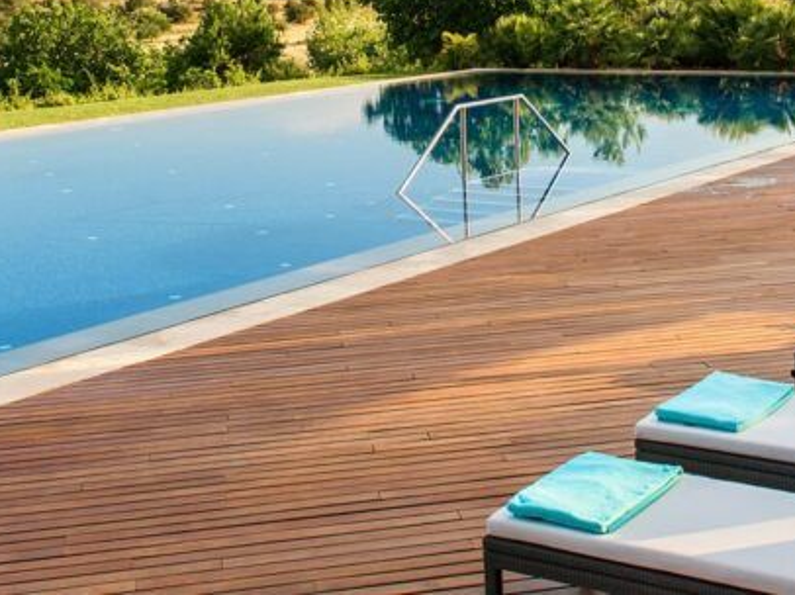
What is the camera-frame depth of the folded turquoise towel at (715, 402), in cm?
313.1
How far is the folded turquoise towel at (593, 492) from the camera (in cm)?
267.8
